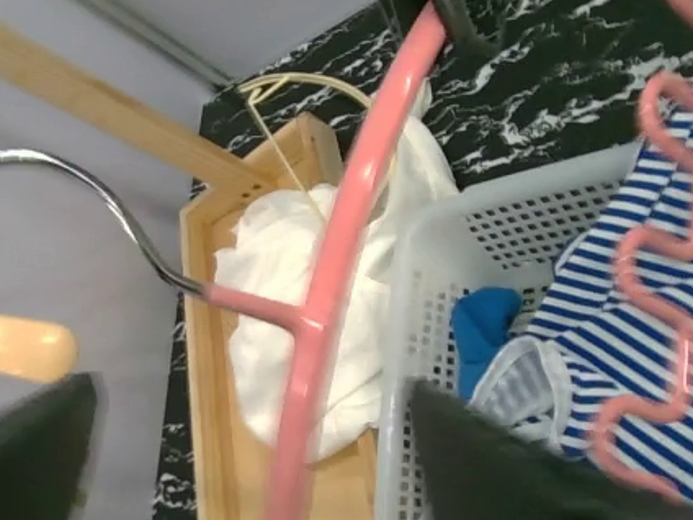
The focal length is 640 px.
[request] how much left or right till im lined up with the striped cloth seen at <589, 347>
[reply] Something like 180 millimeters to the right.
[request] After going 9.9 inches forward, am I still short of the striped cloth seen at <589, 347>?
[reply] nope
